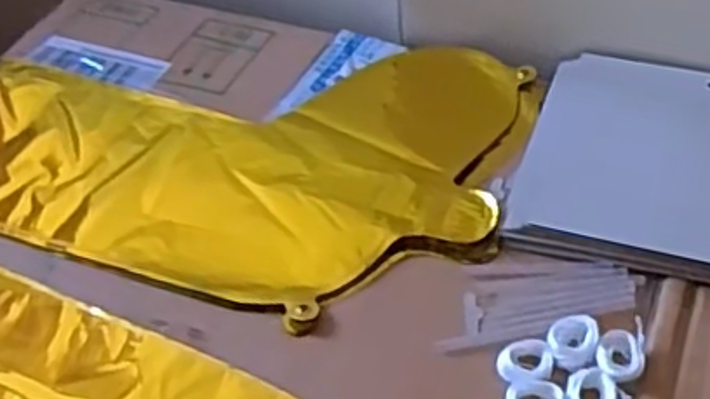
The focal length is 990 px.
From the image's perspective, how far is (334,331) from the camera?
1.685ft

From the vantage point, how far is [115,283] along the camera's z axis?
54.5 cm

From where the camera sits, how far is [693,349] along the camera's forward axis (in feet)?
1.601

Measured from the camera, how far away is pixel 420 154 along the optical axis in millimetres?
601

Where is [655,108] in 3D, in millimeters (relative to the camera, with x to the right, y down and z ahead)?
(188, -57, 606)

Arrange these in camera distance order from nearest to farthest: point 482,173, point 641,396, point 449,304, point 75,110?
point 641,396 < point 449,304 < point 482,173 < point 75,110

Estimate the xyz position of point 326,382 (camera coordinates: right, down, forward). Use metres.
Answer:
(-0.013, 0.089, 0.492)

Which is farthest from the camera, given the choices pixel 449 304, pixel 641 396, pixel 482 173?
pixel 482 173

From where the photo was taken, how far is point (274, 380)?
0.497 metres

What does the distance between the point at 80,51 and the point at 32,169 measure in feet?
0.410

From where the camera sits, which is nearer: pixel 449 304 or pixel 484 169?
pixel 449 304

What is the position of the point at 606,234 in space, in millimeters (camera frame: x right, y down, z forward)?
(139, 19, 538)

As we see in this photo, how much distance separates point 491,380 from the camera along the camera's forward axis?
1.587ft

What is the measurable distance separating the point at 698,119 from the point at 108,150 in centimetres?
36.7

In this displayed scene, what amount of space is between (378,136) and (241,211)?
0.099m

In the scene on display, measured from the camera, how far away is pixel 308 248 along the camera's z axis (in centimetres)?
55.0

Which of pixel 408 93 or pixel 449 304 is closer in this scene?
pixel 449 304

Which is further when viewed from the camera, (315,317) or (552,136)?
(552,136)

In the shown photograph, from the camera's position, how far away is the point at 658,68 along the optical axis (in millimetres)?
629

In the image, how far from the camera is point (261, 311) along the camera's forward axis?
525 millimetres

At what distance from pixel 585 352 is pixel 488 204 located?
11.1 centimetres

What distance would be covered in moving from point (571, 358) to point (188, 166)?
0.258 metres

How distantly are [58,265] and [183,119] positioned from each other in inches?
5.17
